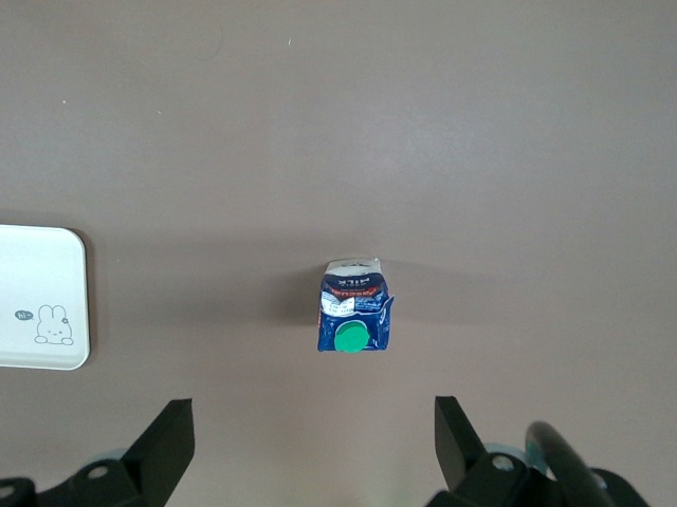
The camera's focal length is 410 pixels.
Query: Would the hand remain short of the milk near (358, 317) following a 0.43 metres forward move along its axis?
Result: no
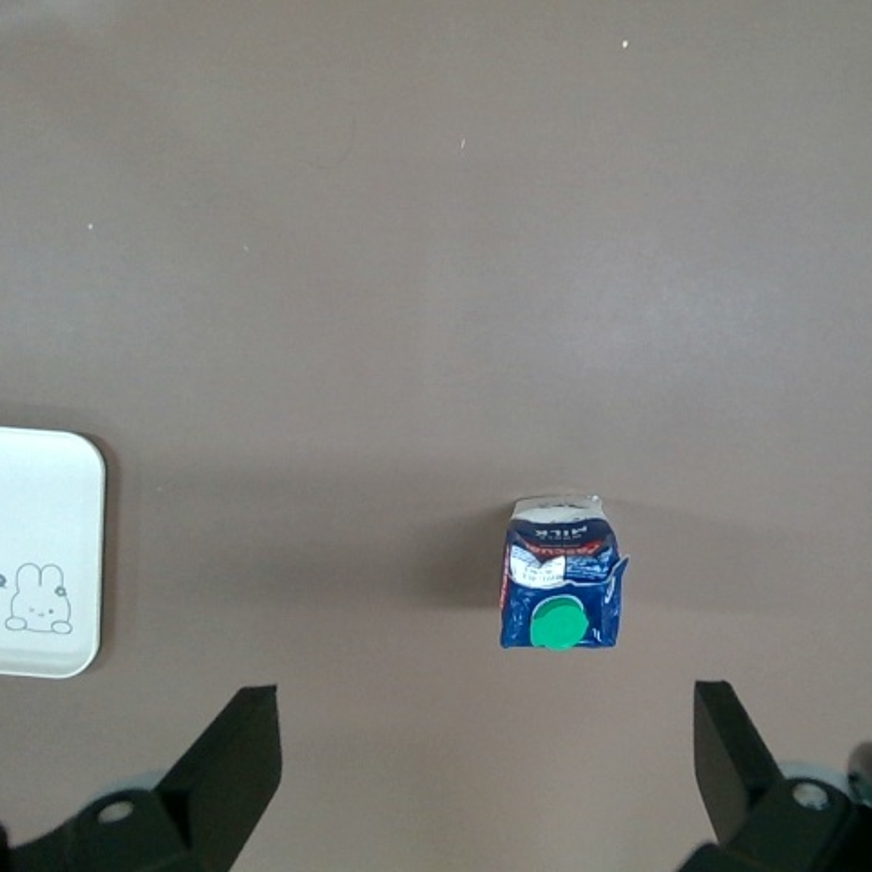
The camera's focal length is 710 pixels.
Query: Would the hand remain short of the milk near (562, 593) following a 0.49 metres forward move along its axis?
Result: no
